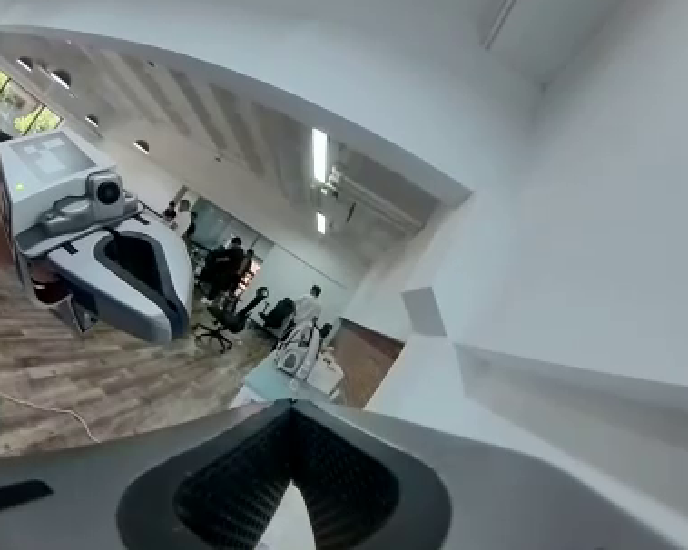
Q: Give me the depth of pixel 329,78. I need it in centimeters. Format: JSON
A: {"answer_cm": 121.7}
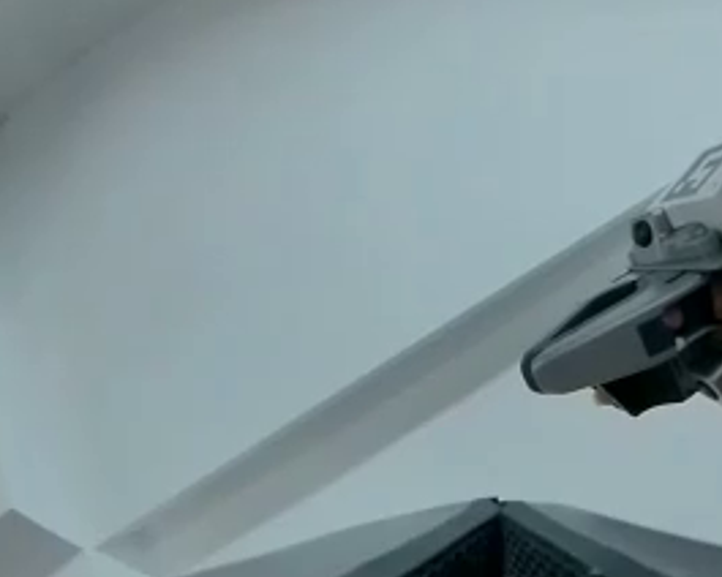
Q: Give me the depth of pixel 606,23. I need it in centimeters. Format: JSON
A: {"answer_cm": 94.3}
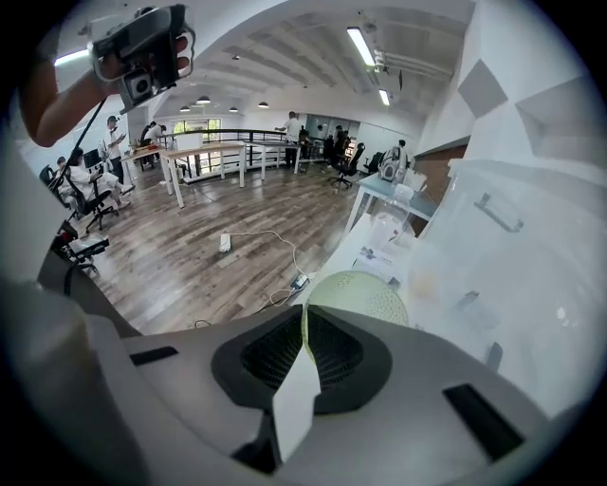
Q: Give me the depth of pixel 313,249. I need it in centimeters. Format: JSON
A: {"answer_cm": 146.9}
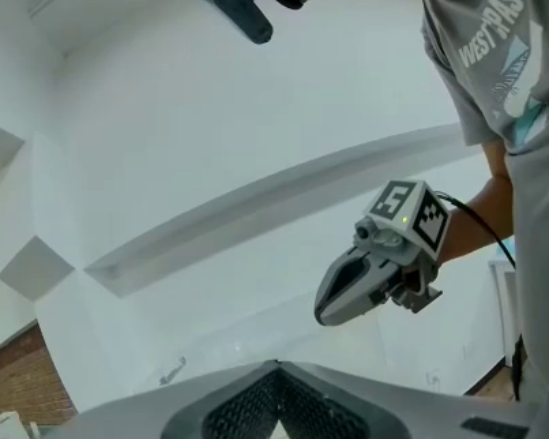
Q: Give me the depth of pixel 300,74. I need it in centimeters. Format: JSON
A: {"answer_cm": 72.7}
